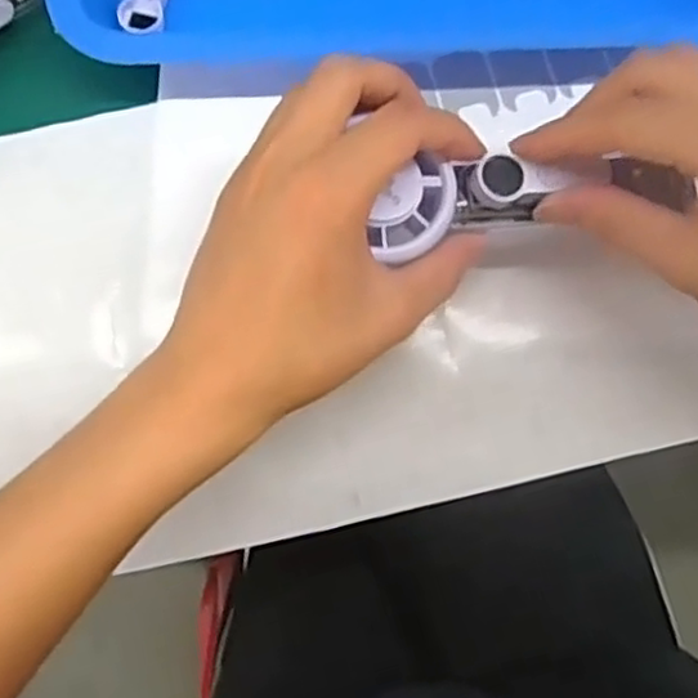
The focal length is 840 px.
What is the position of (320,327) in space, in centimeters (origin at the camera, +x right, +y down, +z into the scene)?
(-1.0, -0.8, 26.9)

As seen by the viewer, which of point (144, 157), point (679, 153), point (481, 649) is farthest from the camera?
point (481, 649)

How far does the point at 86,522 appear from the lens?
0.856ft

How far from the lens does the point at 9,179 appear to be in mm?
347

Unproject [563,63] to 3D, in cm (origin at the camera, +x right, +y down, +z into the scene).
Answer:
(9.6, -12.9, 36.9)

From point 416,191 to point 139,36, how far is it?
152 mm

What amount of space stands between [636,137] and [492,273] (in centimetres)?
10.1

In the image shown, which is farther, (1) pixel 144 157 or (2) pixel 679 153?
(1) pixel 144 157

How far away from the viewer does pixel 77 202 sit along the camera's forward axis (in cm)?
34.8

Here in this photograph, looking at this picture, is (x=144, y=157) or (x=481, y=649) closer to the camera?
(x=144, y=157)

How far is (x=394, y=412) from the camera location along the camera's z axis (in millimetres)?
350

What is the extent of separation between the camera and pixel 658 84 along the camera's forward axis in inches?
10.73

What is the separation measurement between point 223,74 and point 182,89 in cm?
2.0

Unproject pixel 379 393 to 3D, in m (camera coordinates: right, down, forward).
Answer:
(0.012, 0.016, 0.349)

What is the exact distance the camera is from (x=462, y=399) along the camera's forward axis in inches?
13.78

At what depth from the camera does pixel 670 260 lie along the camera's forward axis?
277 millimetres

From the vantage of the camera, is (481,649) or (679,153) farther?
(481,649)

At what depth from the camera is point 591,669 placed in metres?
0.43

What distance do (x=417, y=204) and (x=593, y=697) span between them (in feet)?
0.87

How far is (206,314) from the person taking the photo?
0.904ft

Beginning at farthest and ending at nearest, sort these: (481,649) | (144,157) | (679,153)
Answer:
(481,649) → (144,157) → (679,153)

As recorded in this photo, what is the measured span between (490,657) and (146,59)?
33.2 cm

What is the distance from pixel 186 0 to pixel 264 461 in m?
0.20
